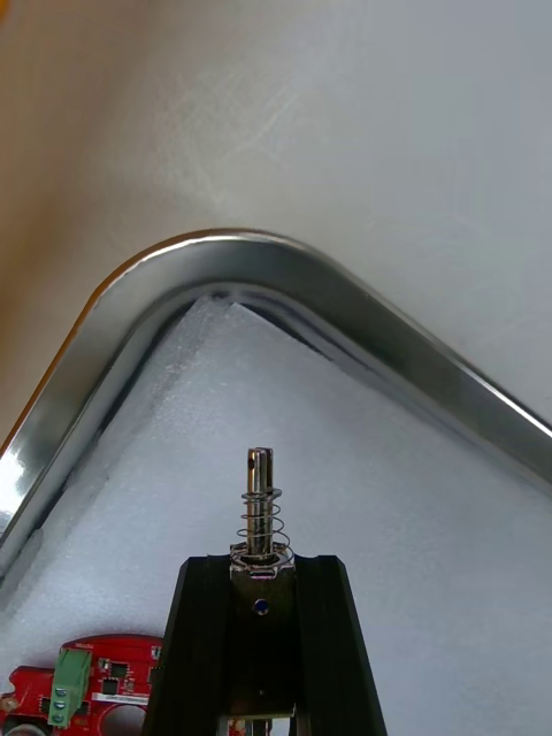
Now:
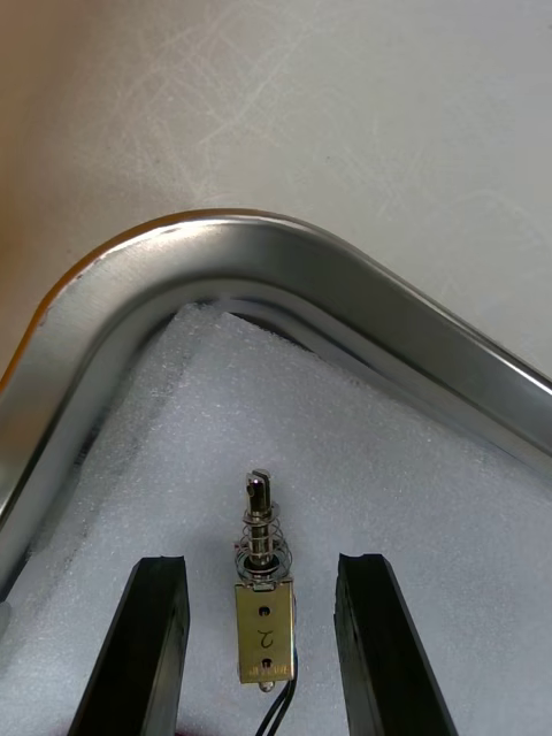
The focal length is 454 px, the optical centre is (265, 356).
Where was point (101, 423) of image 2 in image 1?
[127, 388]
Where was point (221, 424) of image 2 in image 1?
[225, 396]
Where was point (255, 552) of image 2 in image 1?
moved
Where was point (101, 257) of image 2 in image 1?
[140, 260]
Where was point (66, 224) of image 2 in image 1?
[106, 222]
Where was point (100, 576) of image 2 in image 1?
[117, 513]
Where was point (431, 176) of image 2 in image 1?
[415, 200]
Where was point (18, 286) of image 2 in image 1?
[64, 271]
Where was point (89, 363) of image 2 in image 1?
[125, 342]
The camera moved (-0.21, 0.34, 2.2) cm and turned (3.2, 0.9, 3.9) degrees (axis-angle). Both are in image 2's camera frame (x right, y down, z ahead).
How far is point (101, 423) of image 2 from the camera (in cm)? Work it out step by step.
In image 1: (127, 388)
Lens distortion: small
Corrected for the turn = (127, 388) rotated by (-3.2, -0.9, -3.9) degrees = (122, 423)
Shift in x = 122 - 101 = 21 px
Pixels from centre = 122 - 265 = -143 px
Depth = (focal length × move right - pixels from centre × move ahead) / shift = (454 × (-0.21) - (-143) × 2.2) / 21 = (-95.34 - (-314.6)) / 21 = 219.26 / 21 = 10.4 cm
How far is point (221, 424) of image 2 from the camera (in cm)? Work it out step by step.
In image 1: (225, 396)
Lens distortion: small
Corrected for the turn = (225, 396) rotated by (-3.2, -0.9, -3.9) degrees = (221, 425)
Shift in y = 425 - 424 = 1 px, too small to triangulate
Depth by eye ≈ 11.1 cm
